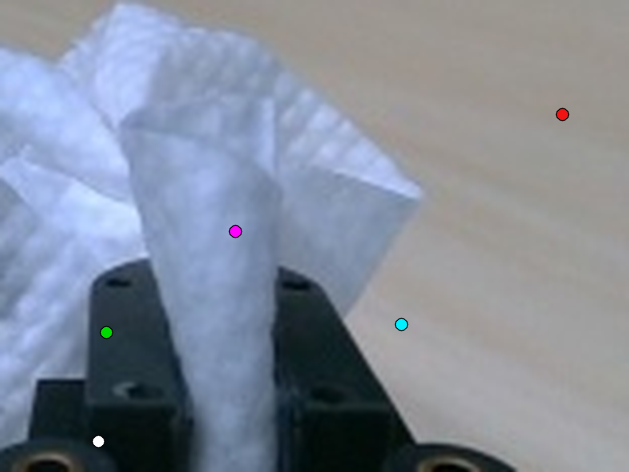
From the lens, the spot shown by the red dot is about 29.4 centimetres away.
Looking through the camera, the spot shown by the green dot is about 8.5 centimetres away.
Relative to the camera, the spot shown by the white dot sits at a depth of 7.2 centimetres.
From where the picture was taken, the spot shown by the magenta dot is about 8.5 centimetres away.
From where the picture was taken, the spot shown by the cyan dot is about 23.4 centimetres away.
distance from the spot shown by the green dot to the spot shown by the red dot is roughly 23.4 centimetres
